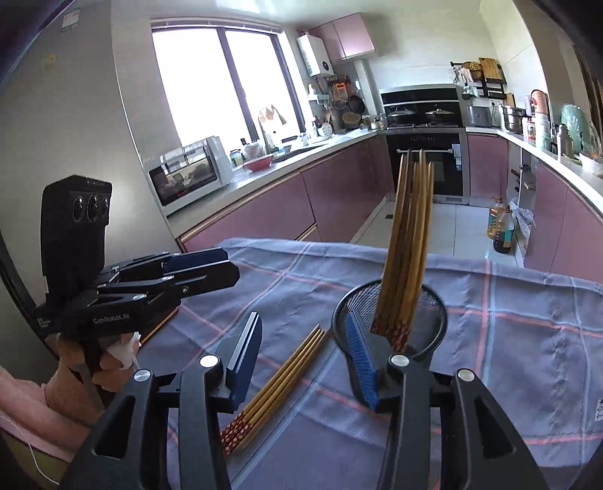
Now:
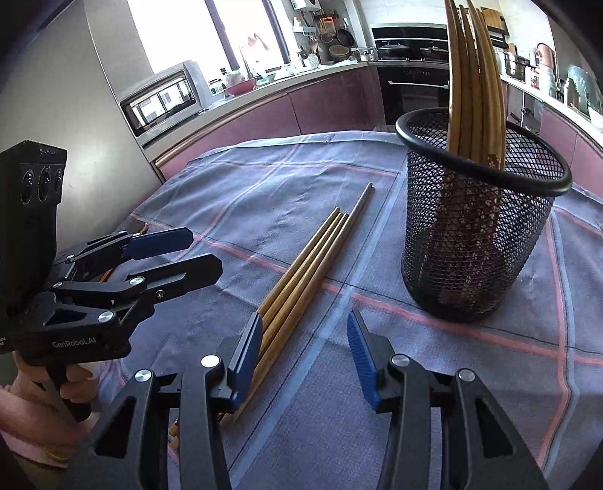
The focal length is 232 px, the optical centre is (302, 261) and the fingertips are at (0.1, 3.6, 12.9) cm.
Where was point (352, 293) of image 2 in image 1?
[316, 387]
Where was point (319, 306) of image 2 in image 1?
[296, 392]
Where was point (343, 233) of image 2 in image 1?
[318, 346]
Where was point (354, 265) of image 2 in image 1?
[321, 369]
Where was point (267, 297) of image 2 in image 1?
[266, 384]
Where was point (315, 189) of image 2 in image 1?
[306, 305]
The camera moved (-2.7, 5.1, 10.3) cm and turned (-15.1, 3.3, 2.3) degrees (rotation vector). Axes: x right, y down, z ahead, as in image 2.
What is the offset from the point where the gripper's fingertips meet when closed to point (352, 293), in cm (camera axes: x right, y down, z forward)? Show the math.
Same point in image 1: (316, 387)
Lens distortion: large, but it mostly cancels out here
With the camera's turn undone = (316, 387) rotated by (15.1, -3.3, -2.3) degrees = (305, 316)
Shift in x = 305 − 352 = -47 px
Pixels from centre = 305 − 302 = 3 px
Depth = (focal length × move right − pixels from centre × move ahead) / shift = (232 × (-2.7) − 3 × 10.3) / (-47) = (-626.4 − 30.9) / (-47) = -657.3 / (-47) = 14.0 cm
Right of the camera = (x − centre x) × depth / focal length = (352 − 302) × 14.0 / 232 = 3.0 cm
Down from the camera = (y − centre y) × depth / focal length = (293 − 261) × 14.0 / 232 = 1.9 cm
From the fingertips = (right, down, depth) − fingertips = (3.0, 1.9, 14.0) − (0.1, 3.6, 12.9) = (2.9, -1.7, 1.1) cm
Is that point where the fingertips would close? maybe
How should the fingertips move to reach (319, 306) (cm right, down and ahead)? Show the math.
Same point in image 1: (296, 392)
Lens distortion: large, but it mostly cancels out here
With the camera's turn undone = (296, 392) rotated by (15.1, -3.3, -2.3) degrees = (287, 321)
Shift in x = 287 − 319 = -32 px
Pixels from centre = 287 − 302 = -15 px
Depth = (focal length × move right − pixels from centre × move ahead) / shift = (232 × (-2.7) − (-15) × 10.3) / (-32) = (-626.4 − (-154.5)) / (-32) = -471.9 / (-32) = 14.7 cm
Right of the camera = (x − centre x) × depth / focal length = (319 − 302) × 14.7 / 232 = 1.1 cm
Down from the camera = (y − centre y) × depth / focal length = (306 − 261) × 14.7 / 232 = 2.9 cm
From the fingertips = (right, down, depth) − fingertips = (1.1, 2.9, 14.7) − (0.1, 3.6, 12.9) = (1.0, -0.7, 1.8) cm
Is that point where the fingertips would close? no
